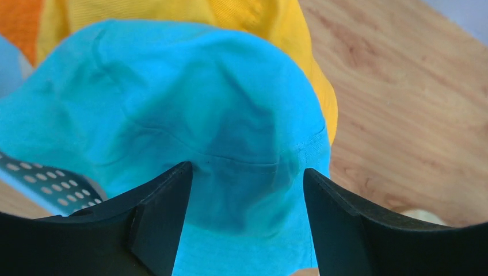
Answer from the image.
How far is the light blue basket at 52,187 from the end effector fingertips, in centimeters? Around 17.5 centimeters to the light blue basket at 52,187.
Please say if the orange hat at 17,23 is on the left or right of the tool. Left, that's it.
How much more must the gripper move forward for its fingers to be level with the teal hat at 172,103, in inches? Roughly 0.9 inches ahead of the tips.
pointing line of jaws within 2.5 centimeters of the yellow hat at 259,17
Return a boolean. false
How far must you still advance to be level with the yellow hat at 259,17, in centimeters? 7.8 centimeters in the pointing direction.
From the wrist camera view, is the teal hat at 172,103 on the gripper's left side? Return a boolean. true
